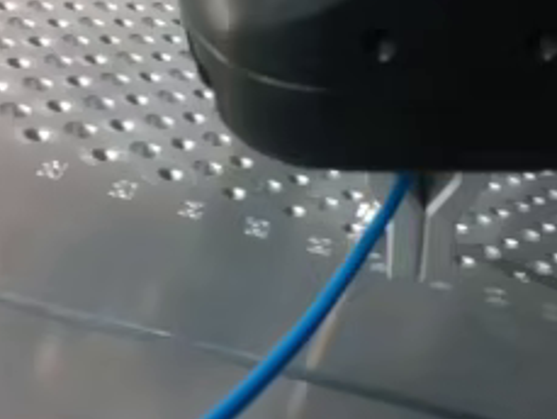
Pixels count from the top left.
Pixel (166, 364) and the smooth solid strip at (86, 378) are 1.8 centimeters apart.
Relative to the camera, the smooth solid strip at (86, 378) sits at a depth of 16.3 centimeters.
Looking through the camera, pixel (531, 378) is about 20.3 centimeters away.
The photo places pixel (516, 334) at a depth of 21.8 centimeters.
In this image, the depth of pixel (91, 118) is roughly 25.0 centimeters.
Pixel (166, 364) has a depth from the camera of 17.2 centimeters.
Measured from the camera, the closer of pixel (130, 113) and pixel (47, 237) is pixel (47, 237).
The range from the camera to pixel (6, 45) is 27.6 centimeters.
